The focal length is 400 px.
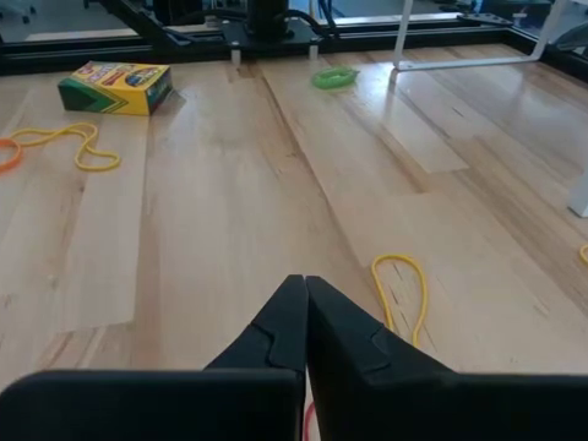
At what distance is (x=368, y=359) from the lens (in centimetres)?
6.2

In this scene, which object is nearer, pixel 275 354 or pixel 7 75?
pixel 275 354

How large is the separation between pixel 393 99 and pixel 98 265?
1.165ft

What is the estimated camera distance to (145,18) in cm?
48.8

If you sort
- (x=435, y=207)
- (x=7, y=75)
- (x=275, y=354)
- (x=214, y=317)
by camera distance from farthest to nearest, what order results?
(x=7, y=75) > (x=435, y=207) > (x=214, y=317) > (x=275, y=354)

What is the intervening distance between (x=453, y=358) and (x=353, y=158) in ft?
0.639

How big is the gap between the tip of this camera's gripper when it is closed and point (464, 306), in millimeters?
157

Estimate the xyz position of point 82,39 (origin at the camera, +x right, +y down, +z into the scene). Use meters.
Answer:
(-0.291, -0.249, 0.528)

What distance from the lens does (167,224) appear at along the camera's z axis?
276mm

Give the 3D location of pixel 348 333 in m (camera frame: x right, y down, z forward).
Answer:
(0.010, 0.020, 0.071)

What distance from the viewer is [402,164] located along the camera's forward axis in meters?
0.349

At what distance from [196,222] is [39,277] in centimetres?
10.4

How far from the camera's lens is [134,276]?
0.781ft

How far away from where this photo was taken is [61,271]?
9.41 inches

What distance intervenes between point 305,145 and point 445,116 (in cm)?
16.3

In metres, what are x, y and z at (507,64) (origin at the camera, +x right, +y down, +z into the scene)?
(0.292, -0.214, 0.556)

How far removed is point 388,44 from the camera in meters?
0.587

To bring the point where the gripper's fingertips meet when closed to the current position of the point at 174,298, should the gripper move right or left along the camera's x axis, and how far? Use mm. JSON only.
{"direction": "left", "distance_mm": 74}

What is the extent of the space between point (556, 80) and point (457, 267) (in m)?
0.401

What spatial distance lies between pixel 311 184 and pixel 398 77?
266 mm

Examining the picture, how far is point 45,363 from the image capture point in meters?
0.192

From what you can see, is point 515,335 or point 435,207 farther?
point 435,207

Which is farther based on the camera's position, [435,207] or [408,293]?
[435,207]

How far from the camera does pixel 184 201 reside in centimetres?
29.7

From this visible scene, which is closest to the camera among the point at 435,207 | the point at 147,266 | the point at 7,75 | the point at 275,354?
the point at 275,354

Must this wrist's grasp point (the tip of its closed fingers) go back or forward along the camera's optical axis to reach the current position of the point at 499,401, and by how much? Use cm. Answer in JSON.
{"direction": "back", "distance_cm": 7.5}

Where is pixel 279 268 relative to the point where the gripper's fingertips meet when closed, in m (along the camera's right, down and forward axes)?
(-0.014, 0.011, 0.140)
